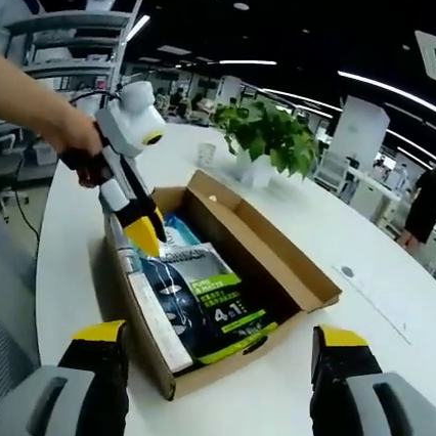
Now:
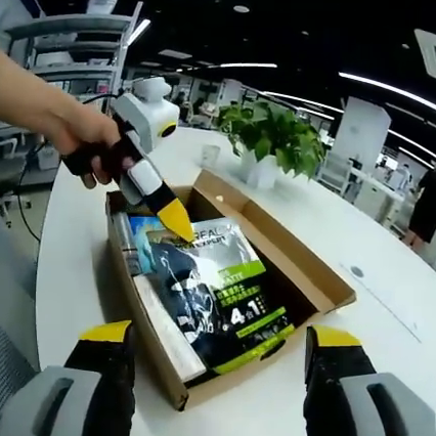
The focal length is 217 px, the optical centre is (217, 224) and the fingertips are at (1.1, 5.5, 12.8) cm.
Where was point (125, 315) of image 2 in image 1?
[120, 311]
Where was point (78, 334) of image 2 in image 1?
[72, 333]
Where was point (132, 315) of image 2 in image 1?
[127, 310]
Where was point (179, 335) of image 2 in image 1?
[169, 328]
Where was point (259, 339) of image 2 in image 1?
[243, 334]
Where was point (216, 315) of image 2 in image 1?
[201, 314]
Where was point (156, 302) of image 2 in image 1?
[148, 298]
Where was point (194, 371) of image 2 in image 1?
[183, 362]
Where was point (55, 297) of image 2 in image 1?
[54, 292]
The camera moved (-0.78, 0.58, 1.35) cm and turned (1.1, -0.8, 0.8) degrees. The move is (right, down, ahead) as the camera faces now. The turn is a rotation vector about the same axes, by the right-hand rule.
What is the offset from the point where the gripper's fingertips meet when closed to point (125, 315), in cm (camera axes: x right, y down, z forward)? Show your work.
Same point in image 1: (120, 311)
Lens distortion: too large to triangulate
Estimated depth: about 22.9 cm
Right of the camera: about -11.2 cm
Down from the camera: about 11.1 cm
From the fingertips = (right, down, depth) - fingertips = (-11.2, 11.1, 22.9) - (1.1, 5.5, 12.8) = (-12.3, 5.6, 10.1) cm
If I closed now, would that point be between the fingertips? no
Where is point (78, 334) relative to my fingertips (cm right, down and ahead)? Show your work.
Same point in image 1: (72, 333)
Lens distortion: too large to triangulate
Estimated depth: about 18.5 cm
Right of the camera: about -15.8 cm
Down from the camera: about 12.4 cm
From the fingertips = (right, down, depth) - fingertips = (-15.8, 12.4, 18.5) - (1.1, 5.5, 12.8) = (-16.9, 6.9, 5.7) cm
If I closed now, would that point be between the fingertips? no
